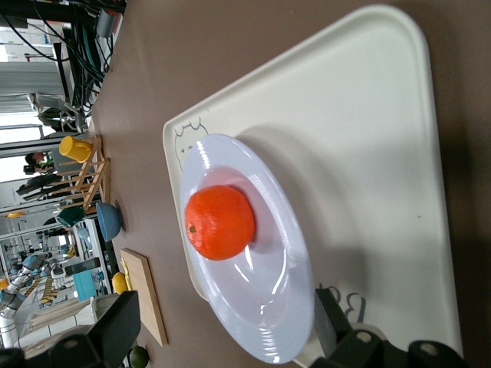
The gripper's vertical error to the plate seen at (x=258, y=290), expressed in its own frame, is 7 centimeters down.
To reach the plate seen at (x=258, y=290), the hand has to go right.
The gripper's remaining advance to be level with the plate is 15 centimeters.
